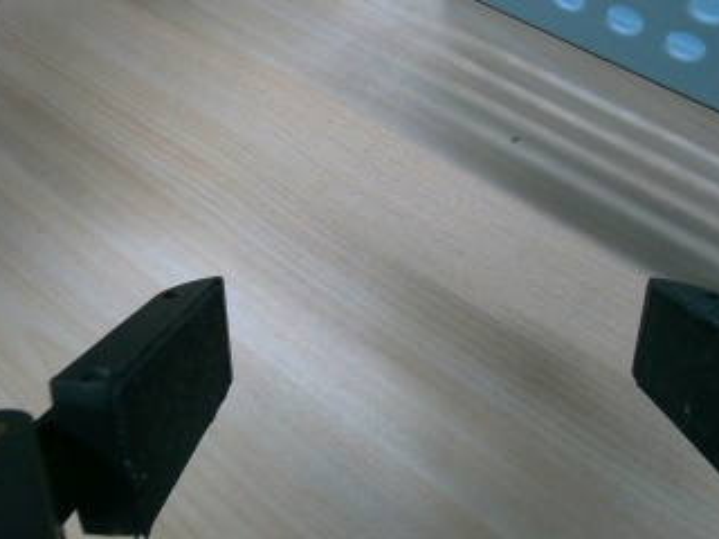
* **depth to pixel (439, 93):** 14.7 cm.
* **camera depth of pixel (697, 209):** 12.4 cm.
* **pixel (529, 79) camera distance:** 13.9 cm.
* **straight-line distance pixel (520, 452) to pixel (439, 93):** 10.7 cm.
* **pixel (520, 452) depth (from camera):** 13.0 cm.
